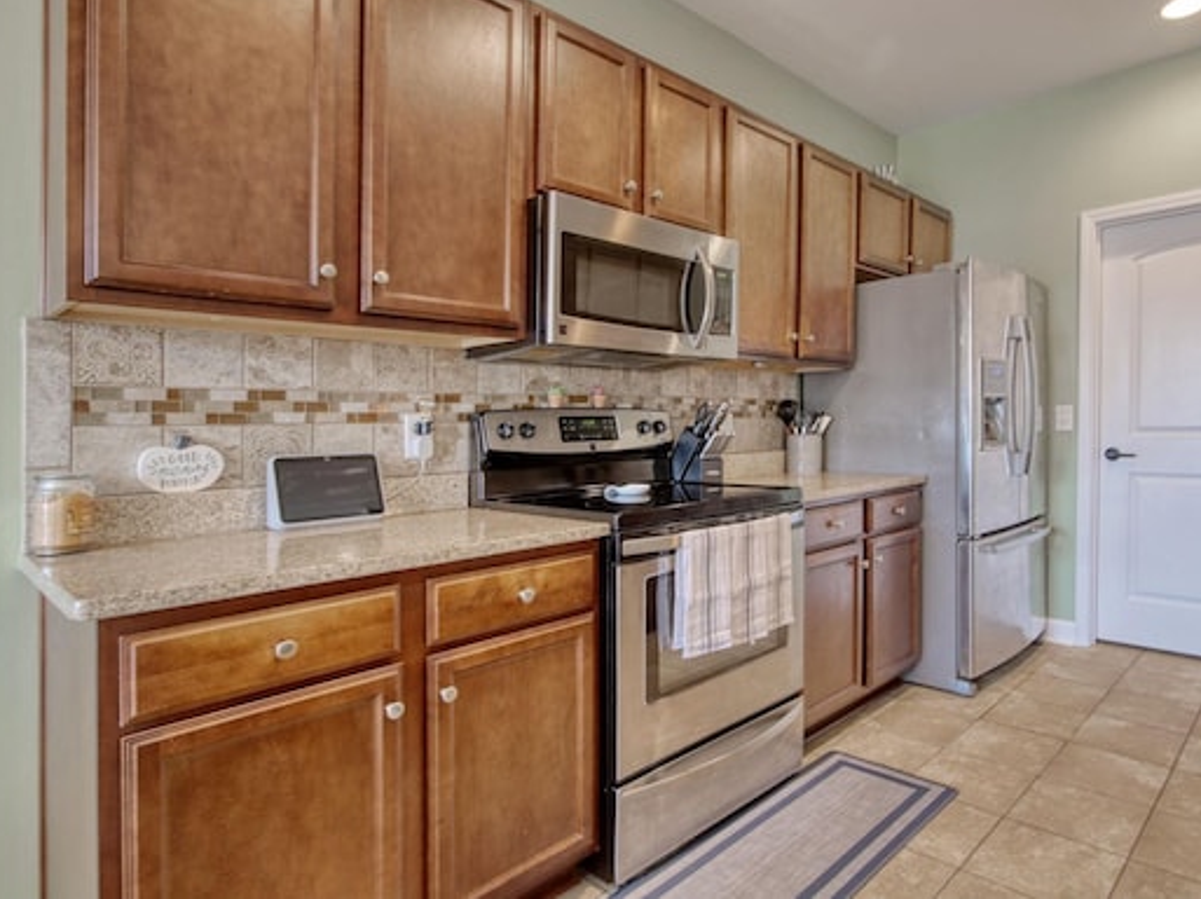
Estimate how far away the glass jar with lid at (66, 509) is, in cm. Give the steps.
Edges: (61, 472), (61, 555)
True span ≈ 16.2 cm
Span in the image = 555 − 472 = 83 px
Focal length ≈ 720 px
Depth = focal length × true span / span in the image = 720 × 16.2 / 83 = 140.5 cm
